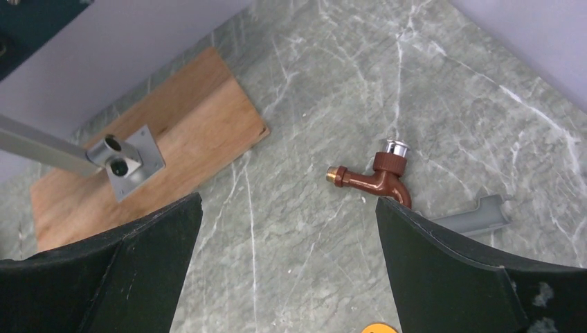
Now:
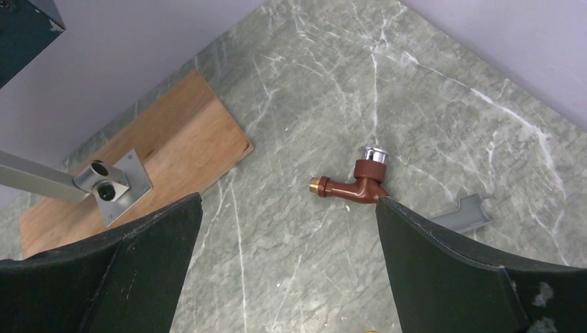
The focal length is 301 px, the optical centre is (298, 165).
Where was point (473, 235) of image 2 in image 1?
[490, 236]
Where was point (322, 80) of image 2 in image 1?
[344, 67]
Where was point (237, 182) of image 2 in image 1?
[251, 165]
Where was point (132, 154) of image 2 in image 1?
[145, 130]
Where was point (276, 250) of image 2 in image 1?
[289, 237]
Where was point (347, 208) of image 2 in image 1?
[363, 200]
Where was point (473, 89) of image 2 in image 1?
[501, 86]
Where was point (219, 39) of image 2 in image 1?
[238, 16]
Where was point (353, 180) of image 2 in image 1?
[371, 172]
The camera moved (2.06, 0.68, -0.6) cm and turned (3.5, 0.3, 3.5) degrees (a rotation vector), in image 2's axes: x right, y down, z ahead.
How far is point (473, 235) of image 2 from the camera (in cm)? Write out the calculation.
In image 1: (490, 236)
Lens distortion: small
Without the rotation = (490, 236) rotated by (-3.5, -0.3, -3.5) degrees = (495, 243)
Parallax in x = 495 − 473 = 22 px
Pixels from centre = 495 − 298 = 197 px
Depth = (focal length × move right − pixels from centre × move ahead) ÷ parallax = (301 × 2.06 − 197 × (-0.6)) ÷ 22 = (620.06 − (-118.2)) ÷ 22 = 738.26 ÷ 22 = 33.6 cm
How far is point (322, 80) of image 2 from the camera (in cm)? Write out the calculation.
In image 1: (344, 67)
Lens distortion: small
Without the rotation = (344, 67) rotated by (-3.5, -0.3, -3.5) degrees = (336, 85)
Parallax in x = 336 − 322 = 14 px
Pixels from centre = 336 − 298 = 38 px
Depth = (focal length × move right − pixels from centre × move ahead) ÷ parallax = (301 × 2.06 − 38 × (-0.6)) ÷ 14 = (620.06 − (-22.8)) ÷ 14 = 642.86 ÷ 14 = 45.9 cm
